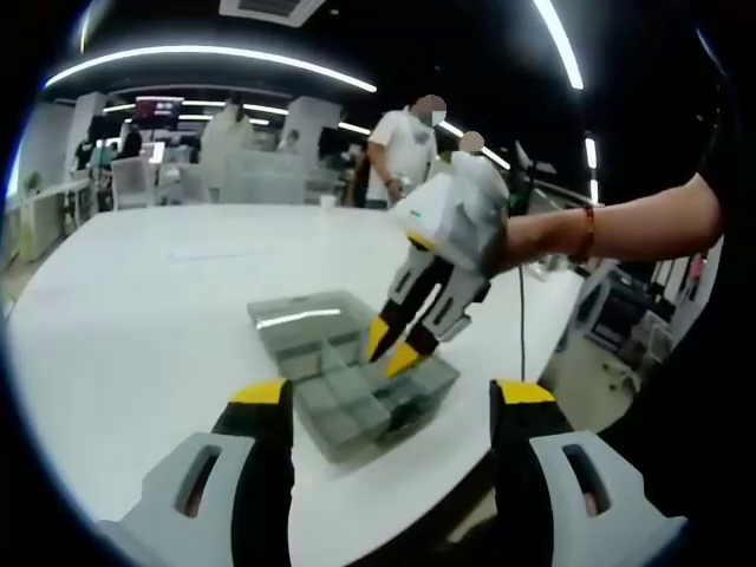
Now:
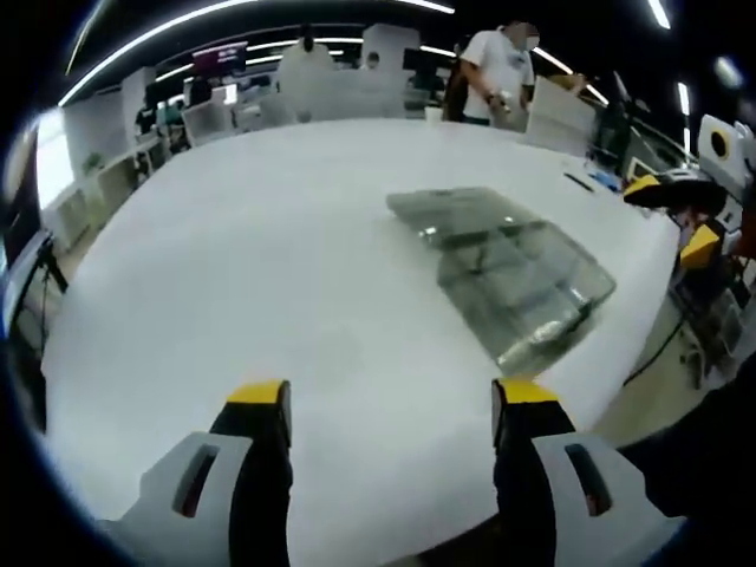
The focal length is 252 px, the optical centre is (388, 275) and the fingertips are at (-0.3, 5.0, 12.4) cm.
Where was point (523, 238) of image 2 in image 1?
[360, 342]
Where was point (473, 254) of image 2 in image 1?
[312, 360]
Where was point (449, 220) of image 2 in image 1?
[294, 328]
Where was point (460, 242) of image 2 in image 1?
[295, 352]
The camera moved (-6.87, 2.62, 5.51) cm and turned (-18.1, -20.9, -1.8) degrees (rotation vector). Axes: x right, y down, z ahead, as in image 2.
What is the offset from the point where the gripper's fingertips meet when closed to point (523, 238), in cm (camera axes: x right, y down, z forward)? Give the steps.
In image 1: (360, 342)
Lens distortion: too large to triangulate
Depth by eye ~ 24.3 cm
Right of the camera ~ 14.7 cm
Down from the camera ~ -4.0 cm
From the fingertips = (right, down, depth) - fingertips = (14.7, -4.0, 24.3) - (-0.3, 5.0, 12.4) = (15.0, -9.0, 11.9) cm
Would the fingertips close on that exact spot? no
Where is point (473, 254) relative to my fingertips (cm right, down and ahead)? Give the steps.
In image 1: (312, 360)
Lens distortion: too large to triangulate
Depth by eye ~ 23.3 cm
Right of the camera ~ 8.2 cm
Down from the camera ~ -2.0 cm
From the fingertips = (right, down, depth) - fingertips = (8.2, -2.0, 23.3) - (-0.3, 5.0, 12.4) = (8.5, -7.0, 10.9) cm
Would the fingertips close on that exact spot? no
